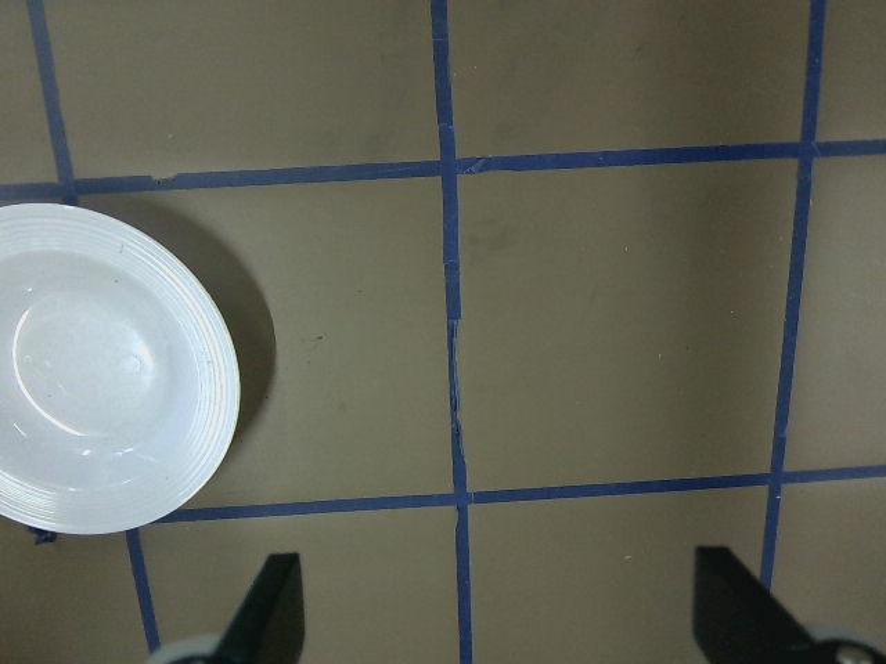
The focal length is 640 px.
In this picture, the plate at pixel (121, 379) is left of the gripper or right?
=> My answer: left.
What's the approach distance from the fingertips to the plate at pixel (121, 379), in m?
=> Still 0.277 m.
